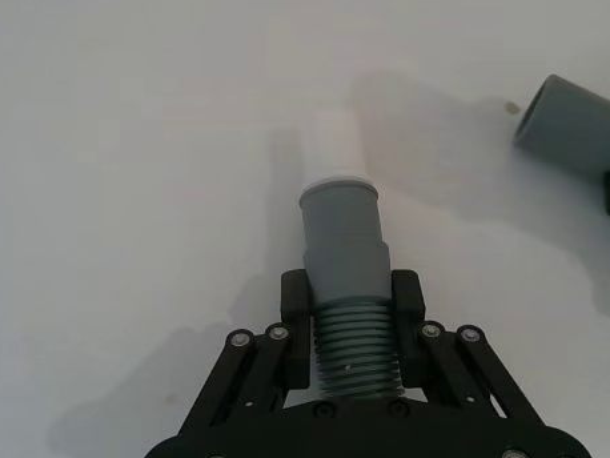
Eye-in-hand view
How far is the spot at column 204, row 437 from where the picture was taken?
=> About 10.7 cm
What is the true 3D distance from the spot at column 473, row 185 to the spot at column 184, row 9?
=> About 14.4 cm
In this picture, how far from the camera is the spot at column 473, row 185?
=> About 21.5 cm
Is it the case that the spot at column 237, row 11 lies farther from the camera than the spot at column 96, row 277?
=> Yes
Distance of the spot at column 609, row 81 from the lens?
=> About 24.3 cm
